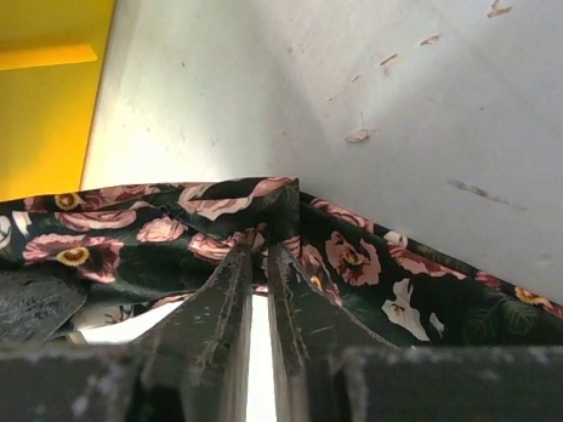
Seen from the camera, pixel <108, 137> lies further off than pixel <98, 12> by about 0.040 meters.
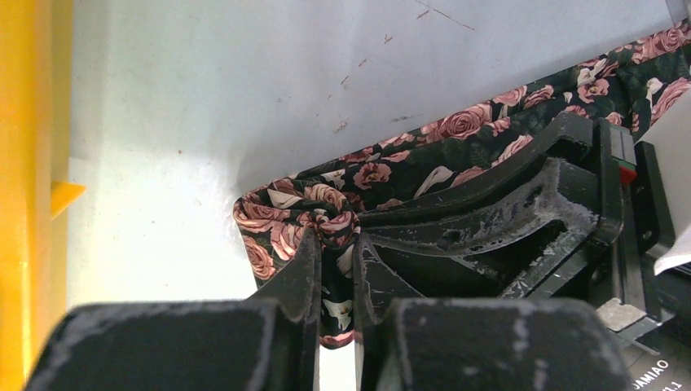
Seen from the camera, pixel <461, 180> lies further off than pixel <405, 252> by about 0.052 meters.
